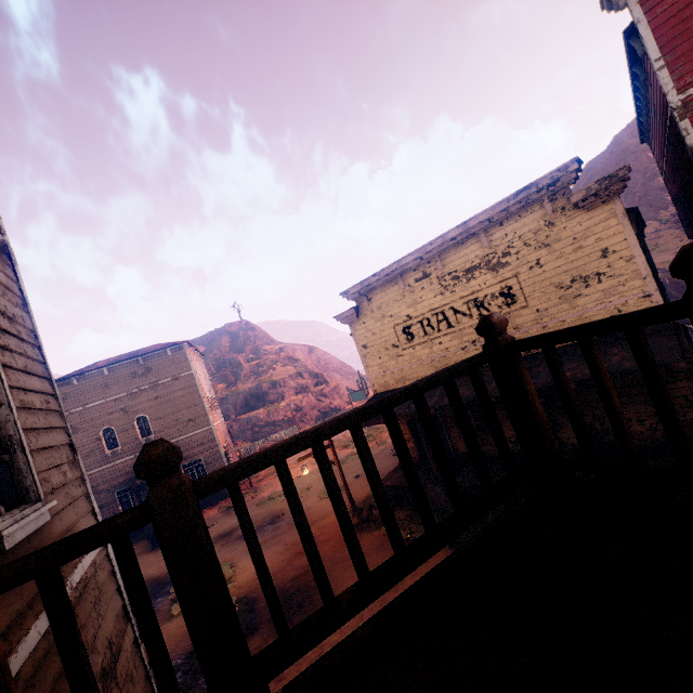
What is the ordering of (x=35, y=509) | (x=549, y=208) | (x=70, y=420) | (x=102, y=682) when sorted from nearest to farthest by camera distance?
1. (x=35, y=509)
2. (x=102, y=682)
3. (x=549, y=208)
4. (x=70, y=420)

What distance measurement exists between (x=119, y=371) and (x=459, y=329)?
71.5ft

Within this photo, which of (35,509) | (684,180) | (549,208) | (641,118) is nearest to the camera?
(35,509)

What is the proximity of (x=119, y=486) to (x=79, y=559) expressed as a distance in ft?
75.0

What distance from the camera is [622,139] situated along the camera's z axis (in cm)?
4700

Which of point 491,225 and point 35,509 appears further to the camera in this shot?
point 491,225

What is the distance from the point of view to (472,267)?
454 inches

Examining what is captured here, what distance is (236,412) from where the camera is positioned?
152 feet

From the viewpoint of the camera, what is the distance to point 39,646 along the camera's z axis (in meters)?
2.39

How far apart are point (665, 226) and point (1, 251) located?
46.4m

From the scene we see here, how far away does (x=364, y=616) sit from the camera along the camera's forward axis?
8.54 metres

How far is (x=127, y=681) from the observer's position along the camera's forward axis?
362cm

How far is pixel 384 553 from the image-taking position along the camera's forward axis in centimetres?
1083

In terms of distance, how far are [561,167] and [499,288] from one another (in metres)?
3.56

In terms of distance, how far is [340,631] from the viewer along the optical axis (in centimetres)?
835

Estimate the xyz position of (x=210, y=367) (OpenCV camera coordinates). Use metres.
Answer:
(-24.10, 3.74, 61.44)

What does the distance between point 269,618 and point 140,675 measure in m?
6.95

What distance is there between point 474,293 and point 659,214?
38828mm

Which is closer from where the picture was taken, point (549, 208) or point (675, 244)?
point (549, 208)

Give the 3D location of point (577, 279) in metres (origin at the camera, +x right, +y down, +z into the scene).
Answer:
(6.48, -1.87, 9.71)

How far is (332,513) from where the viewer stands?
15164 millimetres

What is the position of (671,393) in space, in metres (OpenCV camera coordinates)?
(8.36, 1.21, 8.90)

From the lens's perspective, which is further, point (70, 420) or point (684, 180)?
point (70, 420)
